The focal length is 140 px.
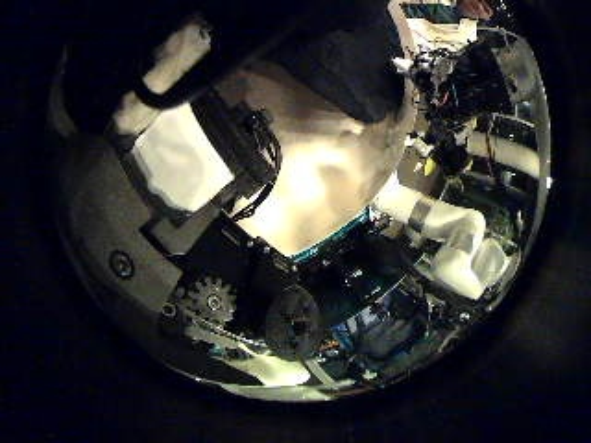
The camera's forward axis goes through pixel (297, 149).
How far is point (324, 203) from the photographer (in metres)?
0.223

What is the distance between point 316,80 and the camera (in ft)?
0.586

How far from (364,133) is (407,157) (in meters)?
1.898

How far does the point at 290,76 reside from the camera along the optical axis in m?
0.166

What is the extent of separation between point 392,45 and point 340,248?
54.9cm

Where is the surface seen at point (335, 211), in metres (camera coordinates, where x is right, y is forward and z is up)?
(0.068, 0.236, -0.112)

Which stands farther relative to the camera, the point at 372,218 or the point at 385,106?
the point at 372,218

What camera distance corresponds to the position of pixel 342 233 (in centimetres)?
35.0

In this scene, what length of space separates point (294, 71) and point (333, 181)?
0.574ft

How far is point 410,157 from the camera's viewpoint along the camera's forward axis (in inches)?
63.18

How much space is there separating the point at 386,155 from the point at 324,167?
0.516 feet

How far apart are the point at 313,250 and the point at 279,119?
34.9cm

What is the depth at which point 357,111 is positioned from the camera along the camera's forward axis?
0.696 feet

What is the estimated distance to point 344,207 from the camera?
0.243 meters

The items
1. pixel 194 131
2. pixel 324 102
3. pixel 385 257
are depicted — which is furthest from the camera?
pixel 385 257

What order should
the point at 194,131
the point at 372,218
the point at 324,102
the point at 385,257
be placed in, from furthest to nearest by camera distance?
the point at 372,218
the point at 385,257
the point at 324,102
the point at 194,131

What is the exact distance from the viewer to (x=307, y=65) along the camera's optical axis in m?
0.170

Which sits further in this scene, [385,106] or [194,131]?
[385,106]

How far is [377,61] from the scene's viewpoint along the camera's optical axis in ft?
0.699

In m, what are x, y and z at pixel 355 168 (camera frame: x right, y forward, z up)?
(0.102, 0.234, -0.034)

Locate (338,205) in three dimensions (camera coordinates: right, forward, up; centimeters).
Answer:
(7.4, 23.7, -10.2)

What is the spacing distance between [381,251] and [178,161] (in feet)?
1.627

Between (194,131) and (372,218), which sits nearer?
(194,131)
